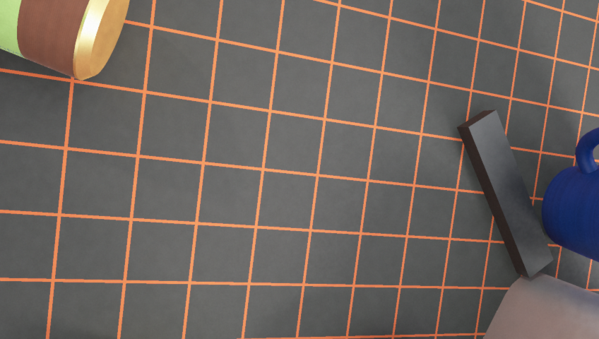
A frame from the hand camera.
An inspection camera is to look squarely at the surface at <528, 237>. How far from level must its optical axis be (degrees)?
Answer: 90
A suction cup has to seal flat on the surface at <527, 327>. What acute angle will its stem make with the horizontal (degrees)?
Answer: 0
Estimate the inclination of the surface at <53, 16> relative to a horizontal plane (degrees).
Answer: 19
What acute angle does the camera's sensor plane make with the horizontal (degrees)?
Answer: 18
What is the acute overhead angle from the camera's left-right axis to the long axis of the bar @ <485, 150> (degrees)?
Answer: 62
